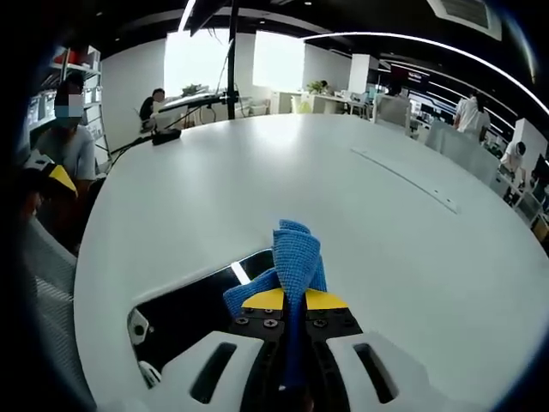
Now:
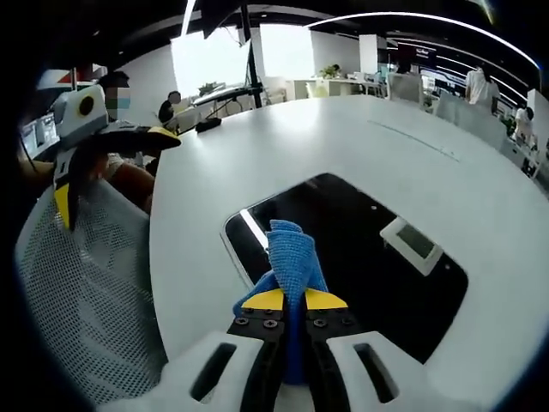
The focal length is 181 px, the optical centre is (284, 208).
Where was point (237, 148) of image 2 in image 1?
[177, 178]
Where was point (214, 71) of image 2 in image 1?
[201, 72]
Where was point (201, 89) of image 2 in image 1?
[184, 90]
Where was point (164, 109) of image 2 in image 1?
[146, 106]
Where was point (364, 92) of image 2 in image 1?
[349, 111]
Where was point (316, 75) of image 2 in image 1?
[303, 90]
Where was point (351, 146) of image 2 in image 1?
[321, 192]
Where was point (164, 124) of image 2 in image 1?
[142, 123]
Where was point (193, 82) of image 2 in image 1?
[178, 82]
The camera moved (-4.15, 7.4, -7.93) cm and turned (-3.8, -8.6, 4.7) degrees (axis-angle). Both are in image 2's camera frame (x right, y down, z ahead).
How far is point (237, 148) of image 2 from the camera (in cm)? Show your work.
In image 1: (177, 178)
Lens distortion: too large to triangulate
Depth: about 36.4 cm
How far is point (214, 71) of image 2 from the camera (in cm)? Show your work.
In image 1: (201, 72)
Lens distortion: too large to triangulate
Depth: about 290.6 cm
